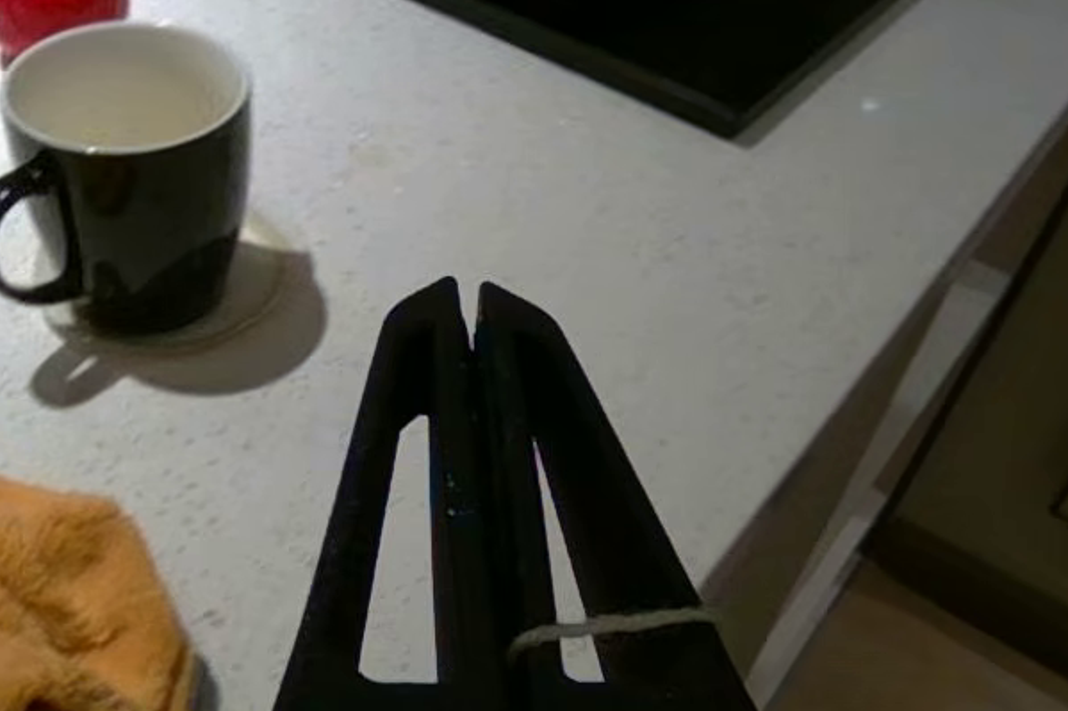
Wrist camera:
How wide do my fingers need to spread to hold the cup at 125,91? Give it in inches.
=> Close to 3.4 in.
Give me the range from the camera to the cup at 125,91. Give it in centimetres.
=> The camera is 44.0 cm from the cup at 125,91.
